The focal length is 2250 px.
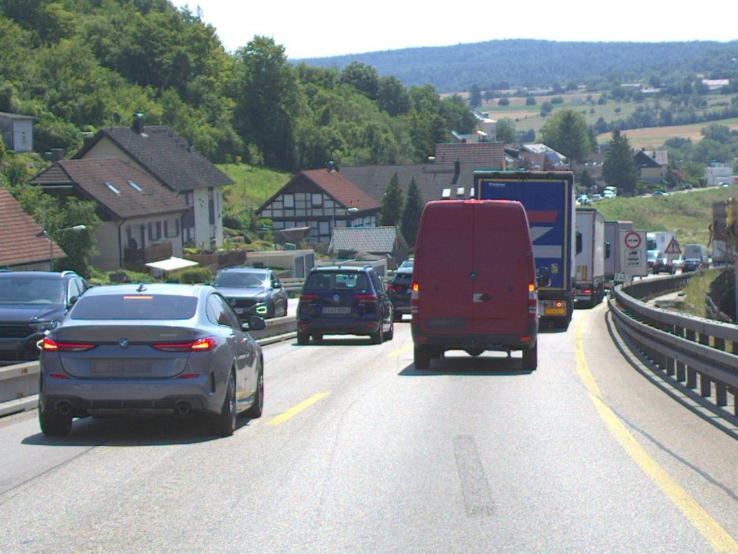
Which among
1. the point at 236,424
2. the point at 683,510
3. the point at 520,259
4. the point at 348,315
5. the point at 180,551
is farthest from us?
the point at 348,315

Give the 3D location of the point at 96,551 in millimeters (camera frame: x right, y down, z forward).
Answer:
(-1503, 1501, 12459)

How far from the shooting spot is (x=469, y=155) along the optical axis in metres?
58.0

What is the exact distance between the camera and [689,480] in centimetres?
1668

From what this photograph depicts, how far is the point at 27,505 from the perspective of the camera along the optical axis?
1485 cm

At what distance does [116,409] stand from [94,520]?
19.5 ft

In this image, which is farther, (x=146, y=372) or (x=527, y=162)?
(x=527, y=162)

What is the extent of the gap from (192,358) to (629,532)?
23.9ft

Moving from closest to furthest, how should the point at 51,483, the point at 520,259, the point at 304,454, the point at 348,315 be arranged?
1. the point at 51,483
2. the point at 304,454
3. the point at 520,259
4. the point at 348,315

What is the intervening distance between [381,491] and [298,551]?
3.34 meters

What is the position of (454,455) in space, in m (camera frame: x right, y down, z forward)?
(0.71, 1.49, 18.92)

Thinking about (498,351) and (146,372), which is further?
(498,351)

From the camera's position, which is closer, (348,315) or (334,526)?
(334,526)

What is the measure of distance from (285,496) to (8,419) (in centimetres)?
835

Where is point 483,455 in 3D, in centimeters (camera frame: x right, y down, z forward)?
(96, 149, 1887)

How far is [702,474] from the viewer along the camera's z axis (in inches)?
675

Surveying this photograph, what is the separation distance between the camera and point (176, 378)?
19875mm

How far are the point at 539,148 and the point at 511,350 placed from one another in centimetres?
2476

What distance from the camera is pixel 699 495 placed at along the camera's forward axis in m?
15.6

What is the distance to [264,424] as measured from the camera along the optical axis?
22.6 m

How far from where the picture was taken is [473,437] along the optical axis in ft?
68.4

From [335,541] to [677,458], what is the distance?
20.5 feet

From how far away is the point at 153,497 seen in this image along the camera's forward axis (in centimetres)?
1536
